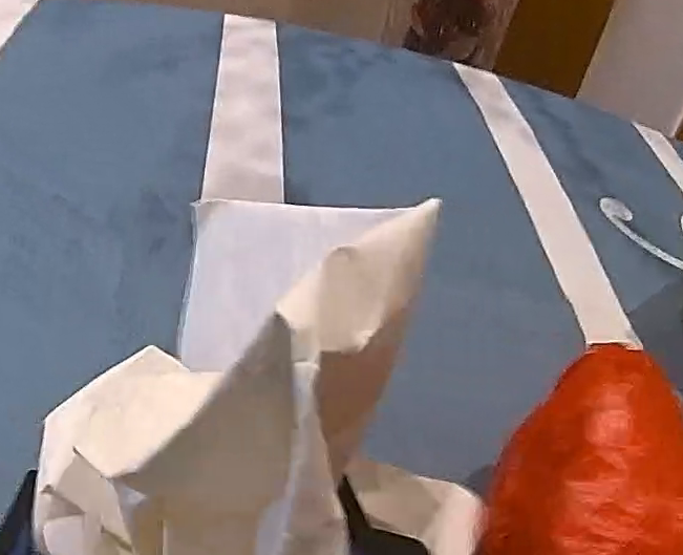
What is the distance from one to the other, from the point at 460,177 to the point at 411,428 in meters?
0.13

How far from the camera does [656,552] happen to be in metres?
0.10

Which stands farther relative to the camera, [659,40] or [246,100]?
[659,40]

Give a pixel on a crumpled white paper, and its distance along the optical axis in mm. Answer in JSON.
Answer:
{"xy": [273, 499], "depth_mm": 82}

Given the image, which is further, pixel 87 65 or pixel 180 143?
pixel 87 65

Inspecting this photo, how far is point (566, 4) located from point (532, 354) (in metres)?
0.68

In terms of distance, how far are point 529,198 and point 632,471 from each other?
181mm

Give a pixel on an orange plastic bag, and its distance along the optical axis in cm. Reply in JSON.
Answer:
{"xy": [600, 491], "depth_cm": 10.2}

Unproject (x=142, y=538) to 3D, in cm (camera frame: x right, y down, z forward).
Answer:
(-2.7, 3.8, 8.4)

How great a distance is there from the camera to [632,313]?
9.16 inches

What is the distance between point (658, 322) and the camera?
235mm

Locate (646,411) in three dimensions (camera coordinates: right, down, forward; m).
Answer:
(0.060, 0.024, 0.113)

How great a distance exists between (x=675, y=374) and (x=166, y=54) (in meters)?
0.25

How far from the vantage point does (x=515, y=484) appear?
11.3cm

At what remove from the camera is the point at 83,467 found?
87mm

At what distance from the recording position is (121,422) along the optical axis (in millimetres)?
89

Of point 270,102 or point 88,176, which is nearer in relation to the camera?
point 88,176

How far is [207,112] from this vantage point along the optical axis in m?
0.25

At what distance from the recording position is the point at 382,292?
3.13 inches
